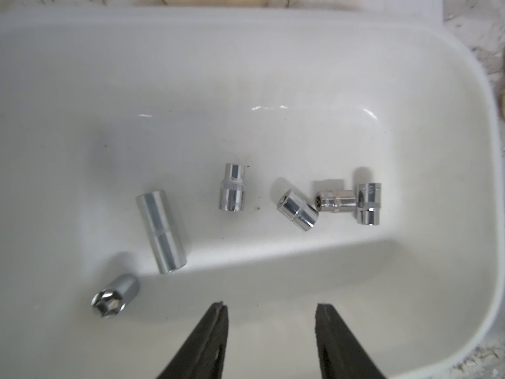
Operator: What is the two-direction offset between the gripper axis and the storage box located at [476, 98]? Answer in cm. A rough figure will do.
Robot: To line the gripper up with the storage box located at [476, 98] in its own frame, it should move 11 centimetres right and 8 centimetres up.
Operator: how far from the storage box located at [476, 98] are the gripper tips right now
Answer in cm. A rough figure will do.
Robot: Approximately 14 centimetres.
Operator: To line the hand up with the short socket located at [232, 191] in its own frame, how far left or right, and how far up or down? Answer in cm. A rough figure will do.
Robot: Move the gripper 3 centimetres left and 2 centimetres up.
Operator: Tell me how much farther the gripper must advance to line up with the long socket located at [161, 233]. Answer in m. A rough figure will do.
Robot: Approximately 0.05 metres.
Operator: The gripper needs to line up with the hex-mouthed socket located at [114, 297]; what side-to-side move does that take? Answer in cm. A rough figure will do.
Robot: That's 10 centimetres left.
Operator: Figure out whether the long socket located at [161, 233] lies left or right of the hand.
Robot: Left for the long socket located at [161, 233].
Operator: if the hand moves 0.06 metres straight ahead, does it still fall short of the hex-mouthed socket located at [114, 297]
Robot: Nope.
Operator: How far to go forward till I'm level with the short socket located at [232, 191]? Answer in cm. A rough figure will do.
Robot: 7 centimetres from the fingertips.
